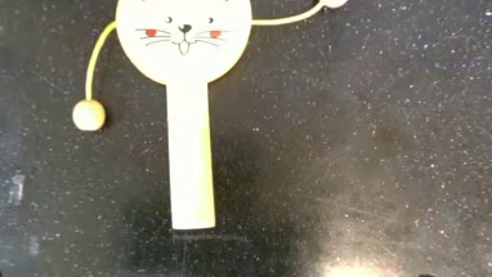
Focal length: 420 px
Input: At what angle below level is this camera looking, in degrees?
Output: 85
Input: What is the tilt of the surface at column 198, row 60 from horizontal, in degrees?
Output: 4
